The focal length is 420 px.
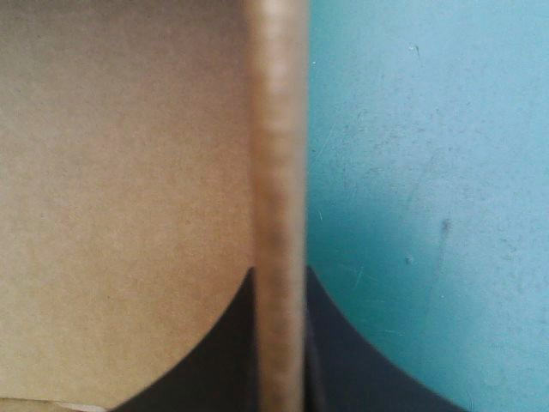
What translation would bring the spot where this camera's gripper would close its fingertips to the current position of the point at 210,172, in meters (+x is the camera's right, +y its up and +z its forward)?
(-0.024, 0.037, 0.027)

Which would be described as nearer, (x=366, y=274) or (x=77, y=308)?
(x=77, y=308)

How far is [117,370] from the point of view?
0.571 ft

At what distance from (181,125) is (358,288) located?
23.4 cm

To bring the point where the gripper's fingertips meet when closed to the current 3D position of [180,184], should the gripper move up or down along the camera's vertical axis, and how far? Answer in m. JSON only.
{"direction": "up", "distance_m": 0.033}

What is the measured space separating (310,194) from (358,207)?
4.2 cm

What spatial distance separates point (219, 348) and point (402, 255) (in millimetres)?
273

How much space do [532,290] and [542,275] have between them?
13mm

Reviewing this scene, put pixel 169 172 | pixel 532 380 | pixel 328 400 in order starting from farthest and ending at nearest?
pixel 532 380 → pixel 169 172 → pixel 328 400

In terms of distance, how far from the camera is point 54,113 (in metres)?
0.147

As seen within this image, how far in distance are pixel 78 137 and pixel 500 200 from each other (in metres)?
0.286

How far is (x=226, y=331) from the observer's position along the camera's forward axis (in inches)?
3.28

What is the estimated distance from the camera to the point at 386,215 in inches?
13.21

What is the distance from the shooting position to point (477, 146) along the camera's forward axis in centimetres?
32.4

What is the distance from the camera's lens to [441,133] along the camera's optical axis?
1.096 feet

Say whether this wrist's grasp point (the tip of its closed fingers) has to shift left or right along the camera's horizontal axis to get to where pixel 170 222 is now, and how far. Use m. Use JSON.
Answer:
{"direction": "left", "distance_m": 0.039}

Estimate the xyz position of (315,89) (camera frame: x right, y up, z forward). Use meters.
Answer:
(0.037, 0.085, 0.375)

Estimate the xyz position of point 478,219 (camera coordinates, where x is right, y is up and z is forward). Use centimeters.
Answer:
(15.1, -2.4, 31.5)

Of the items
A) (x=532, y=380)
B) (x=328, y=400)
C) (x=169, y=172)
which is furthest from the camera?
(x=532, y=380)

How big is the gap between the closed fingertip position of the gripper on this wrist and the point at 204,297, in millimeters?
50

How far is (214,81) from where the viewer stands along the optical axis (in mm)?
140

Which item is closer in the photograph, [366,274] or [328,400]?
[328,400]

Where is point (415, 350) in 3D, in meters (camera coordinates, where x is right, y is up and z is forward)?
(0.104, -0.120, 0.312)

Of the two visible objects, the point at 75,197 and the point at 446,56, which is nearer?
the point at 75,197

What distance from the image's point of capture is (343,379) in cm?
6.8

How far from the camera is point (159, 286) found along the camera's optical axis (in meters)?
0.162

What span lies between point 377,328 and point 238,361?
0.902 feet
